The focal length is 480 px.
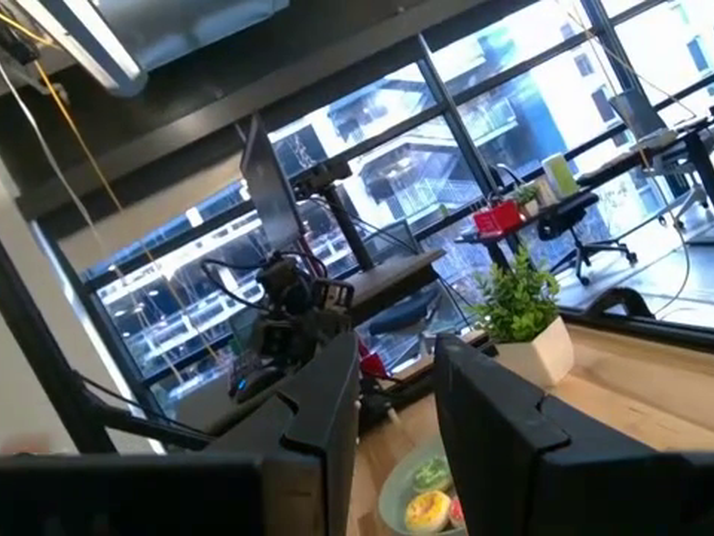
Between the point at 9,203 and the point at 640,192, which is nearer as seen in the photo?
the point at 9,203

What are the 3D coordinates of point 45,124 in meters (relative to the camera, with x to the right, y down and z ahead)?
(-2.019, -0.930, 3.092)

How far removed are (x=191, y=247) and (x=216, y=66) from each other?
1227mm

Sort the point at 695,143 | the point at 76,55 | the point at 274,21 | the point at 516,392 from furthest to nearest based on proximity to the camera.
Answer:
1. the point at 274,21
2. the point at 695,143
3. the point at 76,55
4. the point at 516,392

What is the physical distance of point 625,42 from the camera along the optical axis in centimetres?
348.5

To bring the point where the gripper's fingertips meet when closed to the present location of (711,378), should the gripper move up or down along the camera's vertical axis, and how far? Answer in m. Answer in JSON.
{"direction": "down", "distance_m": 0.088}

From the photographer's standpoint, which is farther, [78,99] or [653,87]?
[653,87]

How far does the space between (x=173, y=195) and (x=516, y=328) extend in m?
3.07

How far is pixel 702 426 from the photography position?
0.41m

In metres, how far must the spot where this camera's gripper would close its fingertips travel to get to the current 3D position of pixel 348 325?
0.52

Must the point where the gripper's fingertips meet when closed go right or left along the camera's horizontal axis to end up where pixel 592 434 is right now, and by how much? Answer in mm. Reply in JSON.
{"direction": "right", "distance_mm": 21}

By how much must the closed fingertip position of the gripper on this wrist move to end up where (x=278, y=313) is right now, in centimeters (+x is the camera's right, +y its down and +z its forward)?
(-11.2, 4.1, 52.8)

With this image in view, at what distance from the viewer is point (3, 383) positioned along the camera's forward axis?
8.901 feet

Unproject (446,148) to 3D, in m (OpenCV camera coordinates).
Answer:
(0.642, -0.855, 3.461)

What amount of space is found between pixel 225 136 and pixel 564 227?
2.33m

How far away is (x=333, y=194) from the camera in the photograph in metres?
1.67

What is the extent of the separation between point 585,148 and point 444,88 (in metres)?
1.11

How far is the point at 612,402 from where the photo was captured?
507 millimetres

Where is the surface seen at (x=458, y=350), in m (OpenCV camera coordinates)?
(0.020, 0.016, 0.095)

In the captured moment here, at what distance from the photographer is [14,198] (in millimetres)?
3051

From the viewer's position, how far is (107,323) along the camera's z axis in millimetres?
3185

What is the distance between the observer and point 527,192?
2545mm

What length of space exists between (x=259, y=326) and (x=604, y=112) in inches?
146.15

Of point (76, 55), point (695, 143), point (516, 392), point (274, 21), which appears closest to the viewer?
point (516, 392)

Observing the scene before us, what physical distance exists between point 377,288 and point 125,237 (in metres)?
2.56

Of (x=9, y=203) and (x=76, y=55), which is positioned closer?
(x=76, y=55)

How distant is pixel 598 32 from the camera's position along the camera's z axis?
3.49 m
